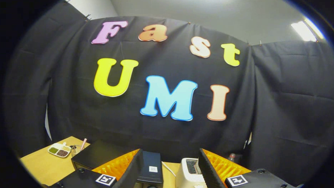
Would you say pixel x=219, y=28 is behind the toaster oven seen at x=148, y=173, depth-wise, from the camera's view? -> Yes.
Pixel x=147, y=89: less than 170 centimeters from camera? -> Yes.
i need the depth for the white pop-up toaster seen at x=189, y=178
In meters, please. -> ~0.310 meters.
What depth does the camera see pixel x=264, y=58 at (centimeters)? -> ~71.9 centimeters.
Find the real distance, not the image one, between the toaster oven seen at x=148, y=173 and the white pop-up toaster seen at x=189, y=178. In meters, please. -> ~0.162 meters.
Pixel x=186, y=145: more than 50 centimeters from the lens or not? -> Yes.
